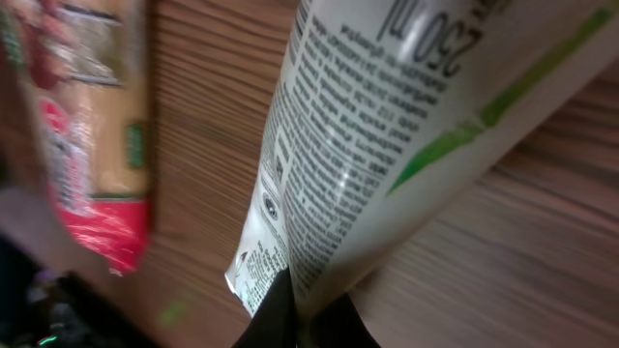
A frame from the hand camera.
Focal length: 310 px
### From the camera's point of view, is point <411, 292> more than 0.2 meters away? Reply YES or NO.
NO

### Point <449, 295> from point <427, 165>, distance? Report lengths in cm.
About 8.0 centimeters

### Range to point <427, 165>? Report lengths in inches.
About 2.7 inches

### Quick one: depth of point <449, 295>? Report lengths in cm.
About 12.4 centimeters

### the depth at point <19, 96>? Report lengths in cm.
About 26.2 centimeters

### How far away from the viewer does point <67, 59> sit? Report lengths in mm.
About 135 millimeters

